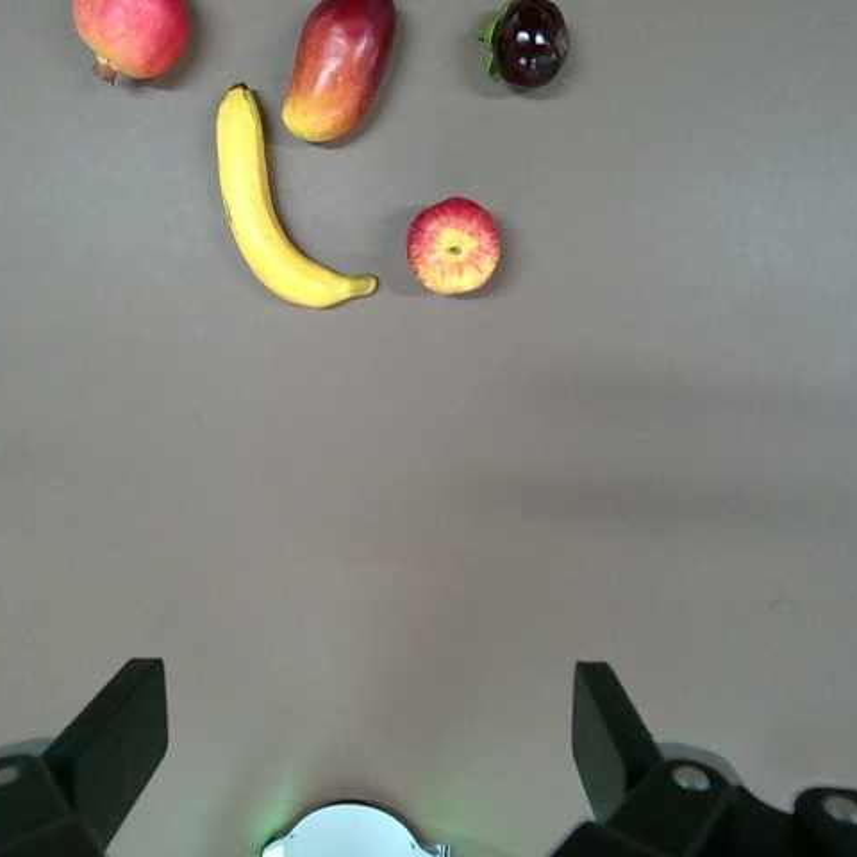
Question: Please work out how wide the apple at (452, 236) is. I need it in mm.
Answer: 71 mm

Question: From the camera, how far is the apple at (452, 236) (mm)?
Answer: 528 mm

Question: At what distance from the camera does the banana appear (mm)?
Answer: 567 mm

